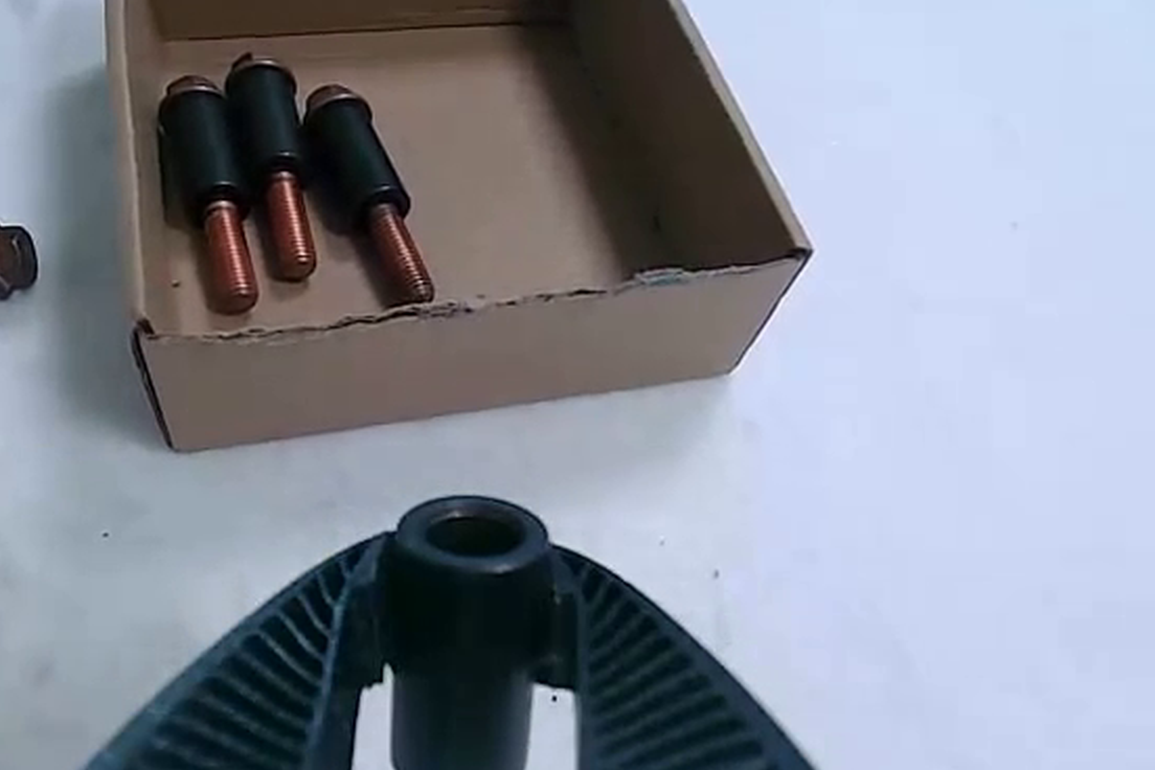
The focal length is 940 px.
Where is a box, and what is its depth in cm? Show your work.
Location: (448, 365)
Endpoints: (115, 184), (749, 131)
Size in pixels = sqrt((749 - 115)**2 + (184 - 131)**2) = 636 px
Real size ~ 15.0 cm
Depth = focal length * real size / size in pixels = 940 * 15.0 / 636 = 22.2 cm
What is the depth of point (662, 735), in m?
0.093
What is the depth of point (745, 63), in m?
0.335
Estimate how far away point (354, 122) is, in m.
0.264
